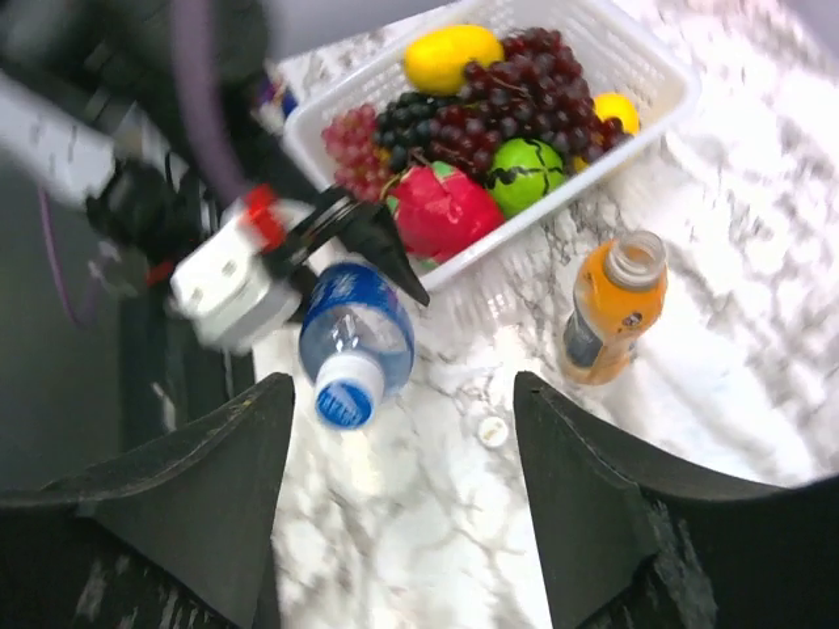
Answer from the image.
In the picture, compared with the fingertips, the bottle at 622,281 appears higher.
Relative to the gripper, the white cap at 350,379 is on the left.
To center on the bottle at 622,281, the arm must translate right.
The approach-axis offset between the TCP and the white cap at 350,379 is 4.0 centimeters.
